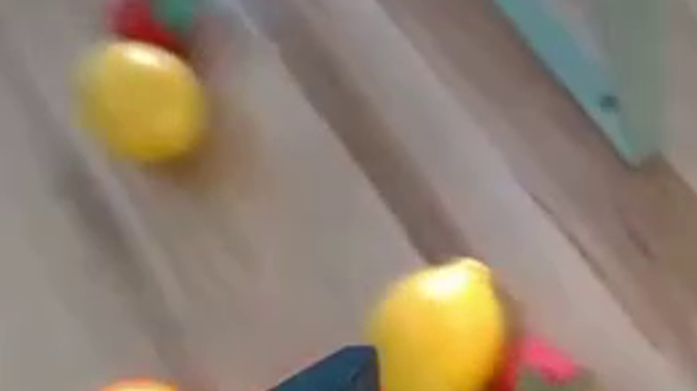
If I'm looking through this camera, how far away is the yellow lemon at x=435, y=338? 26 cm
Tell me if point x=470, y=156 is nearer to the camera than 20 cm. no
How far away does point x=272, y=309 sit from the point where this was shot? 33 cm
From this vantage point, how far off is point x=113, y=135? 34 cm
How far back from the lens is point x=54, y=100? 39 cm
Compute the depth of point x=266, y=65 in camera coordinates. 36 cm
